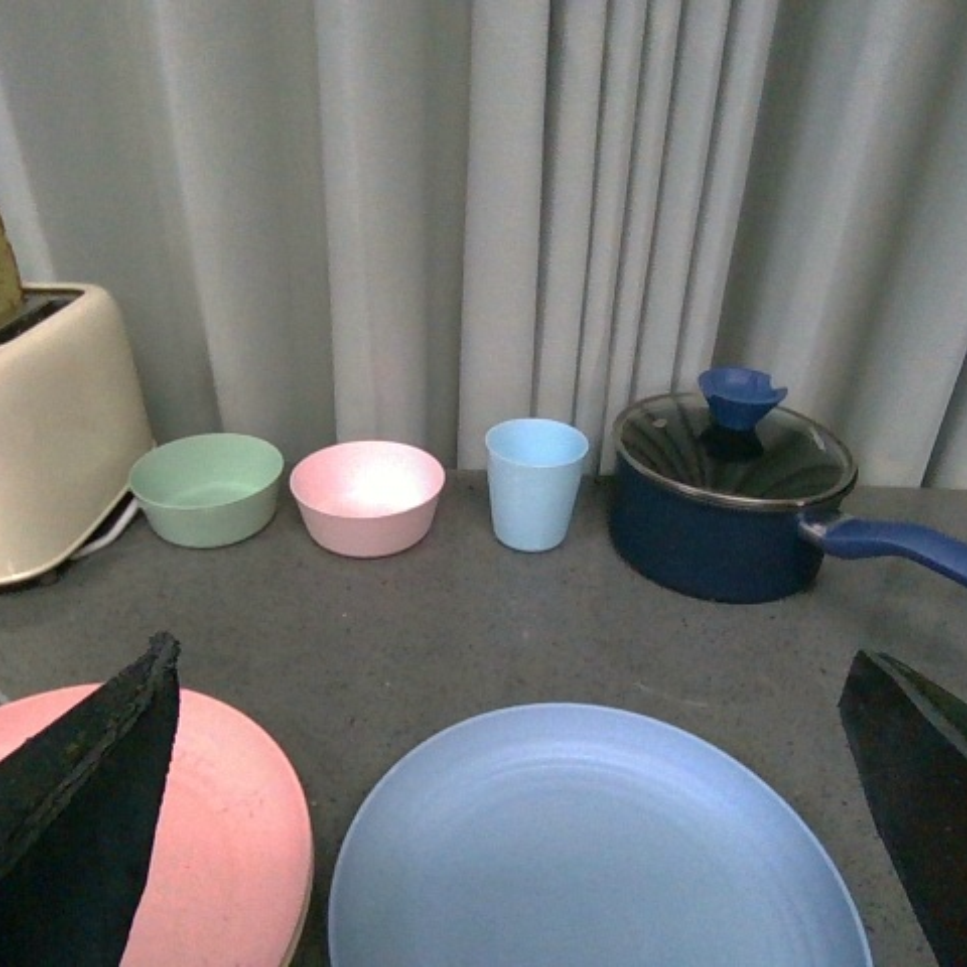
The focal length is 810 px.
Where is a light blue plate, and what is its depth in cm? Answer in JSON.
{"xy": [589, 847], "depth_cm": 38.7}
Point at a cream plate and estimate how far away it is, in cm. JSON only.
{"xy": [299, 911], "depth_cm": 33.3}
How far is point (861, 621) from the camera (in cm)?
54.7
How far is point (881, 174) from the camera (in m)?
0.584
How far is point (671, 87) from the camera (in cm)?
55.0
